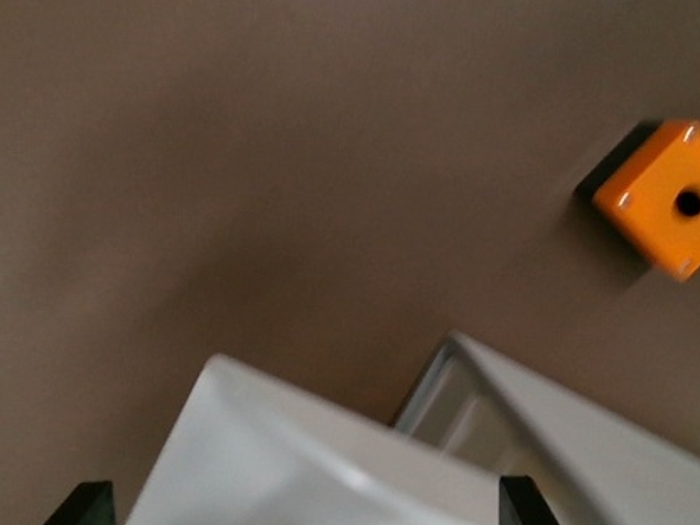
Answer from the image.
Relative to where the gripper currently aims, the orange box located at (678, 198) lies 23.0 cm to the right and 6.4 cm up.
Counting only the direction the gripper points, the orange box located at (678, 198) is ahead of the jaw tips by 27.4 cm.
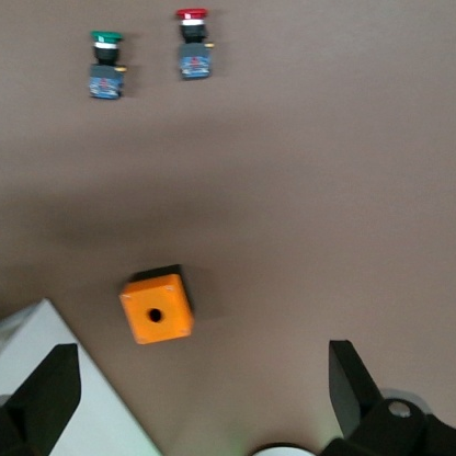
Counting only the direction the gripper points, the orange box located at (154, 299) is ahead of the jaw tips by 37.9 cm.
